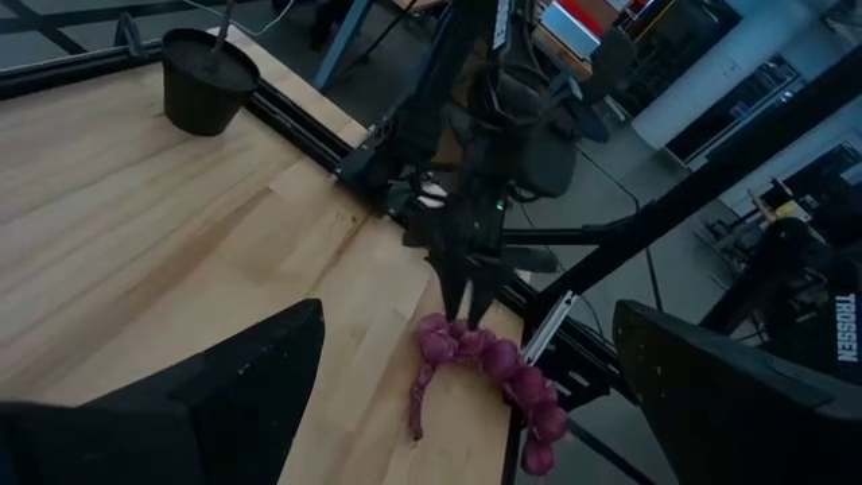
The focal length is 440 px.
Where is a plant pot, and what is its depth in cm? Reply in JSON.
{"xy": [210, 88], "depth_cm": 54.7}
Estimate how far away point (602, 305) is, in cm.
298.1
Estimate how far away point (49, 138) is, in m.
0.482
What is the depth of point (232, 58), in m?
0.607
